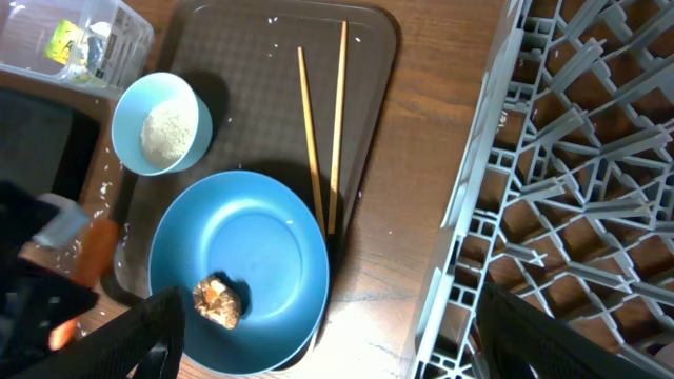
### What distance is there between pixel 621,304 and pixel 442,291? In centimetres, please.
Just about 16.6 centimetres.

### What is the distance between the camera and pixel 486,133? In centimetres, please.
It's about 24.8 centimetres away.

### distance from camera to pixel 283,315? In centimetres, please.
I'd say 36.3 centimetres.

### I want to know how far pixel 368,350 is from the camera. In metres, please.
About 0.349 metres.

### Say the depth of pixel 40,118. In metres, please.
Approximately 0.488 metres.

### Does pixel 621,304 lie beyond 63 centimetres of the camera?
No

